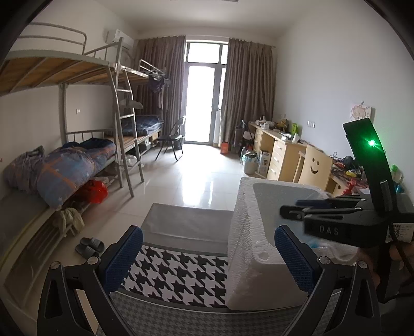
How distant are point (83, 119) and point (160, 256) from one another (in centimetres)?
254.5

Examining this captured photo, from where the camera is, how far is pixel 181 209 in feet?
1.342

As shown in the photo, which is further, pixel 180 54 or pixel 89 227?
pixel 180 54

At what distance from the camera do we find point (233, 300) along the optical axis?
162 millimetres

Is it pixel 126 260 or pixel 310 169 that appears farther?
pixel 310 169

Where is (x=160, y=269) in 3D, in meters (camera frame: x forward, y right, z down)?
(0.244, -0.084, 0.160)

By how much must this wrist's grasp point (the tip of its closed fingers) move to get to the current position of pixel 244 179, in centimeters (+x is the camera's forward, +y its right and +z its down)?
(11.8, 5.8, -3.5)

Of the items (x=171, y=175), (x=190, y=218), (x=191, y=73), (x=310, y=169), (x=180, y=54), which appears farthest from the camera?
(x=191, y=73)

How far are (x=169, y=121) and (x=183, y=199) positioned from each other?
6.840 feet

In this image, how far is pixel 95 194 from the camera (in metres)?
1.241

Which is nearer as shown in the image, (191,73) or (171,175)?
(171,175)

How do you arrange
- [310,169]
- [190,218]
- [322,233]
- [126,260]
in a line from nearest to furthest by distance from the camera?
[126,260], [322,233], [190,218], [310,169]

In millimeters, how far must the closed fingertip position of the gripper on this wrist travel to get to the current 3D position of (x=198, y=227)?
237

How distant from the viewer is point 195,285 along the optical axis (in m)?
0.223

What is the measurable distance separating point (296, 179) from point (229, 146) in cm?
207.9

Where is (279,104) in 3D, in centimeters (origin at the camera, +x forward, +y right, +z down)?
(270.1, 142.0, -151.9)

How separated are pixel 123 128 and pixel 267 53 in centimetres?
332.5

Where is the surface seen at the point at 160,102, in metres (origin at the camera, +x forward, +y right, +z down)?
(2.691, -0.903, -1.473)

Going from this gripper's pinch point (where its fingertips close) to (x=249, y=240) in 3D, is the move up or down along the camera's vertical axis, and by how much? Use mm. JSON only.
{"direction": "down", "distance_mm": 26}

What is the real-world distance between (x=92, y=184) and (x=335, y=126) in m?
2.609

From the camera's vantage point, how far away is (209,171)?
237.2 cm

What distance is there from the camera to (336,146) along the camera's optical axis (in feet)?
4.116

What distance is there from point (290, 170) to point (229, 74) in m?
2.426

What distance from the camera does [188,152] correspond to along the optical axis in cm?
303.0

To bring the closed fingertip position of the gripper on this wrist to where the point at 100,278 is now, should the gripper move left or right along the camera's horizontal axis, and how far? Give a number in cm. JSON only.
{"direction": "left", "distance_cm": 5.1}

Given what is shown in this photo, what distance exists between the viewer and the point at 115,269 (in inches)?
2.50

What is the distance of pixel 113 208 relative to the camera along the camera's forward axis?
135.1cm
